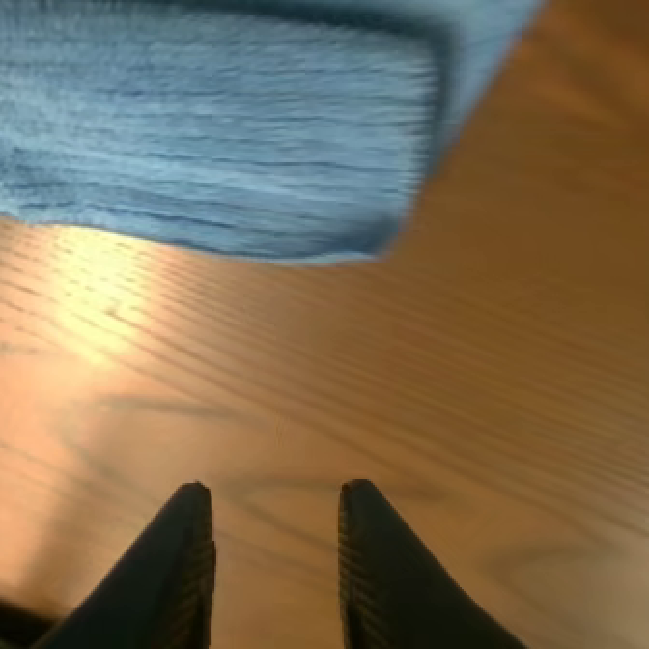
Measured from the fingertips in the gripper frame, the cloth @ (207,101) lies 0.9in left, 1.6in up and 6.6in forward.
